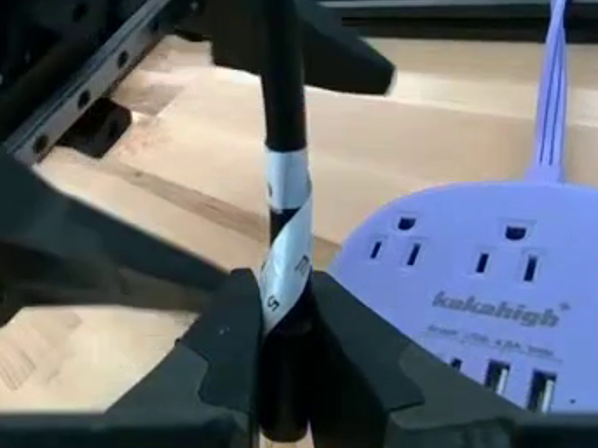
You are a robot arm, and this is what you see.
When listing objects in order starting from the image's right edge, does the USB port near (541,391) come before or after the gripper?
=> before
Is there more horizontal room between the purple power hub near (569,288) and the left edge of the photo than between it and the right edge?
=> yes
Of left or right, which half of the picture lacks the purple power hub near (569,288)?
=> left
